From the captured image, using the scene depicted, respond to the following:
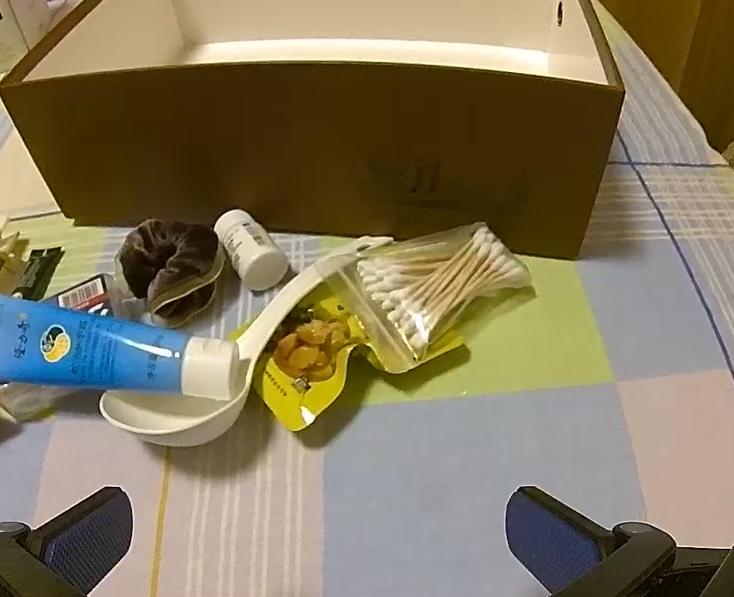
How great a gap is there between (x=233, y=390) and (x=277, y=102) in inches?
5.52

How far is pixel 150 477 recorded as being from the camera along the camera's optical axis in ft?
0.850

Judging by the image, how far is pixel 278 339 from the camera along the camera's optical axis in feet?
0.965

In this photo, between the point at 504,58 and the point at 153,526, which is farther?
the point at 504,58

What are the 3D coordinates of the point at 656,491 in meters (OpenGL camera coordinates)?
(0.137, -0.086, -0.243)

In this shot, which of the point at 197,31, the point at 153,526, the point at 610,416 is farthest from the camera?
the point at 197,31

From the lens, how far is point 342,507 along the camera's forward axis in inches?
9.78

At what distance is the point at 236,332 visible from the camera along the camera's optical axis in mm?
308

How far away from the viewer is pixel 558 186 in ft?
0.960

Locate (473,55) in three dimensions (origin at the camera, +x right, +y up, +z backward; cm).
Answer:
(9.3, 20.8, -47.2)

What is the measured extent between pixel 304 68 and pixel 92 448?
0.213 metres

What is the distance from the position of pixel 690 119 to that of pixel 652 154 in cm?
7.1

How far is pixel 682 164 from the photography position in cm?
38.9

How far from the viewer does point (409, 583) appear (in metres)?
0.225

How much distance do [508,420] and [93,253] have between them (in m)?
0.277

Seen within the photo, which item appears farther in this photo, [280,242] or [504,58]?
[504,58]

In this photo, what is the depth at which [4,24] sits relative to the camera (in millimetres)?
500

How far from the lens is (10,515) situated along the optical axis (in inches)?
9.62

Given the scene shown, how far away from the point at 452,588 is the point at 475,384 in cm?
10.0

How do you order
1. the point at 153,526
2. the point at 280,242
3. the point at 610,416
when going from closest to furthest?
the point at 153,526
the point at 610,416
the point at 280,242

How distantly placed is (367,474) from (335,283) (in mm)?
97

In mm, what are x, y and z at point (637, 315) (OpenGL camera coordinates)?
(151, -7, -306)

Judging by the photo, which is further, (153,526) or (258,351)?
(258,351)
